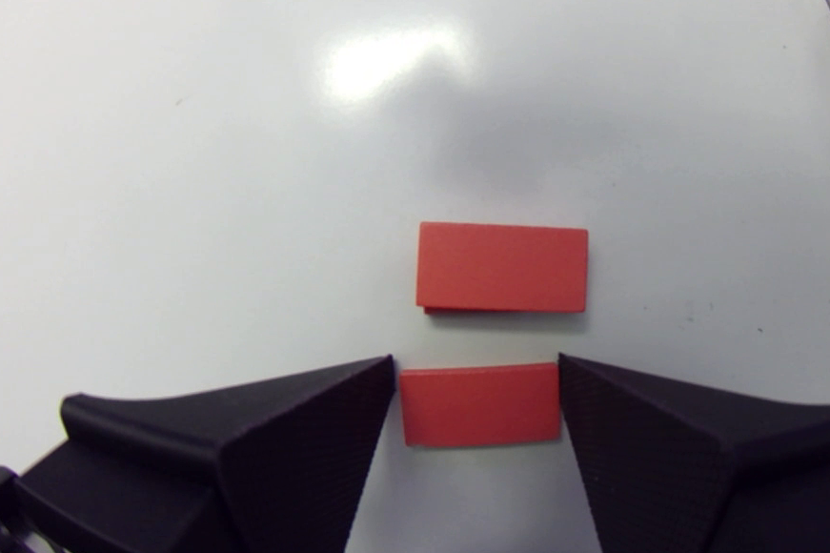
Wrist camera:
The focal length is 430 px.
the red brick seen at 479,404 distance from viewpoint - 114 millimetres.
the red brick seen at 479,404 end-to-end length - 43 millimetres.
